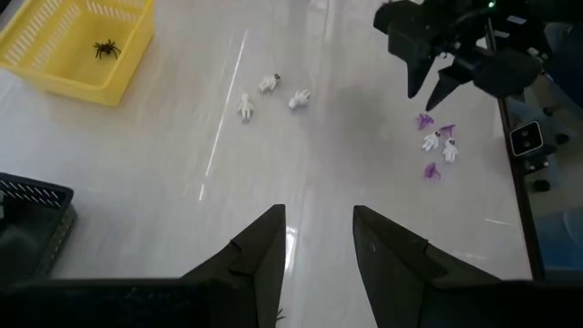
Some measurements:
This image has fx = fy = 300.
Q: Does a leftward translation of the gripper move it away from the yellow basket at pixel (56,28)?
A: No
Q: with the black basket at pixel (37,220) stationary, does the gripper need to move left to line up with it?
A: Yes
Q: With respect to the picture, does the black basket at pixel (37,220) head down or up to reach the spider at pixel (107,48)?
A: Up
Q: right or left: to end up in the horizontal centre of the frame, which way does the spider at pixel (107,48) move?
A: Right
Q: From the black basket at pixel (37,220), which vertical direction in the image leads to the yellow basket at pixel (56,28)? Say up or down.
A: Up
